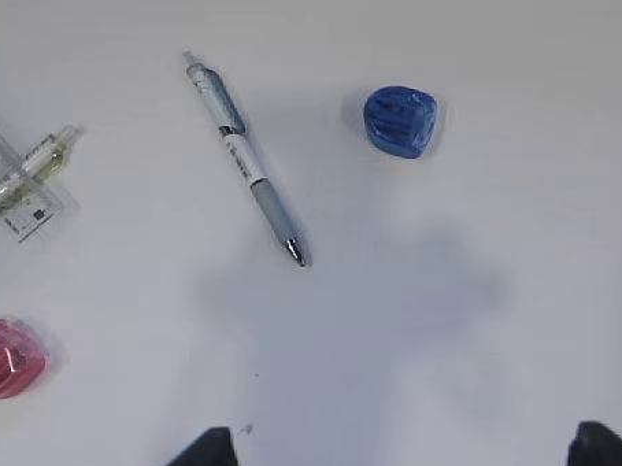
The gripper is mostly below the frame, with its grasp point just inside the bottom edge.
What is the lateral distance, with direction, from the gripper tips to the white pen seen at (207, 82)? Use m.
left by 0.106 m
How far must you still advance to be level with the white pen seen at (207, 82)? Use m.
approx. 0.319 m
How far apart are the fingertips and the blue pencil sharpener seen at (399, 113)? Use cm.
approx. 29.9 cm
